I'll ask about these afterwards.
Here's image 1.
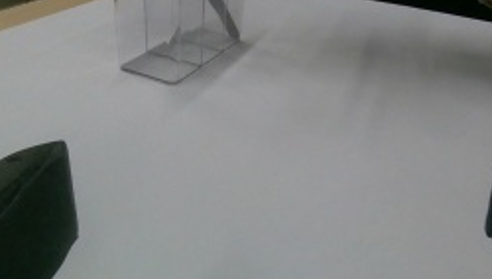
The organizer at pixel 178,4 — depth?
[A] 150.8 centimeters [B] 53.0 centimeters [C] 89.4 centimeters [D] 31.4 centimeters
[D] 31.4 centimeters
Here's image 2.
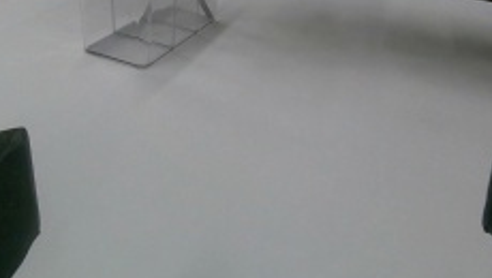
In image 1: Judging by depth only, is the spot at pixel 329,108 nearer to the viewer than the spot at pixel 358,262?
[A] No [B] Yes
[A] No
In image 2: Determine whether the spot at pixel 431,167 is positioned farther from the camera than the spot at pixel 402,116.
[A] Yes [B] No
[B] No
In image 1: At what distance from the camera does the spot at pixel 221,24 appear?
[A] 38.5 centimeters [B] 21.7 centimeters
[A] 38.5 centimeters
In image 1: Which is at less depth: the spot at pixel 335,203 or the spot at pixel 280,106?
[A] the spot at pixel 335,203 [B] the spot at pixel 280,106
[A] the spot at pixel 335,203
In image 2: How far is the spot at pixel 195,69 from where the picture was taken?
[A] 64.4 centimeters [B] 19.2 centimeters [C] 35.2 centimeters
[C] 35.2 centimeters
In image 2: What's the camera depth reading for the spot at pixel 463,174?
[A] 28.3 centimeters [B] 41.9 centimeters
[A] 28.3 centimeters
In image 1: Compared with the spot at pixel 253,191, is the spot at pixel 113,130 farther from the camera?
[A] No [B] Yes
[B] Yes
